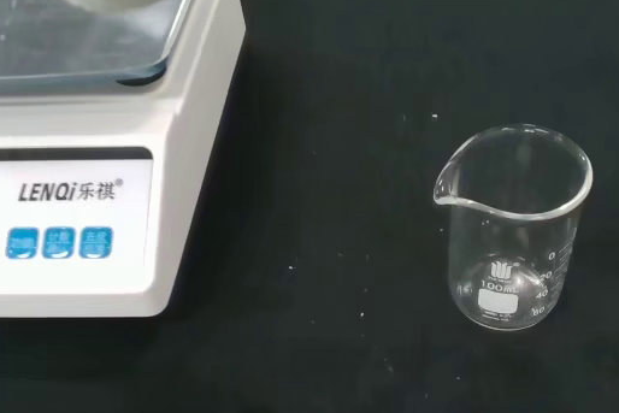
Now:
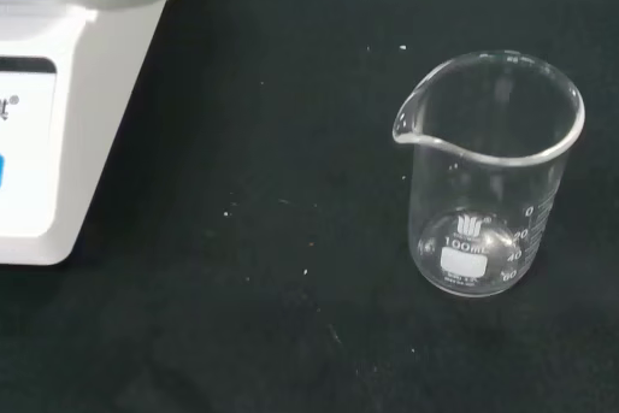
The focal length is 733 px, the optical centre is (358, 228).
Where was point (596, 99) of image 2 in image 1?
[607, 153]
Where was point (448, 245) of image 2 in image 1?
[484, 286]
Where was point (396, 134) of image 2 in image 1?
[436, 197]
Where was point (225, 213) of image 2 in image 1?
[290, 267]
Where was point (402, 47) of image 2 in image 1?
[434, 116]
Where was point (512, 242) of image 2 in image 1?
[539, 282]
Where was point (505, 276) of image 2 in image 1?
[535, 311]
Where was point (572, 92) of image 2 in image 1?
[582, 157]
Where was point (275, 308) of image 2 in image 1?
[337, 347]
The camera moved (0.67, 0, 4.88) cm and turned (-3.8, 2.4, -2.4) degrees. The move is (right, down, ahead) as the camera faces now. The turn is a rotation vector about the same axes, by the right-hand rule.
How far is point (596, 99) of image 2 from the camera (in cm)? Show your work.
In image 1: (607, 153)
Lens distortion: small
Without the rotation = (607, 153) rotated by (3.8, -2.4, 2.4) degrees = (579, 115)
Disparity in x = 579 − 596 = -17 px
Pixels from centre = 579 − 358 = 221 px
Depth = (focal length × move right − pixels from centre × move ahead) / disparity = (733 × 0.67 − 221 × 4.88) / (-17) = (491.11 − 1078.48) / (-17) = -587.37 / (-17) = 34.6 cm
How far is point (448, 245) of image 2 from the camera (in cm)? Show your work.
In image 1: (484, 286)
Lens distortion: small
Without the rotation = (484, 286) rotated by (3.8, -2.4, 2.4) degrees = (451, 242)
Disparity in x = 451 − 448 = 3 px, too small to triangulate
Estimated depth ≈ 25.8 cm
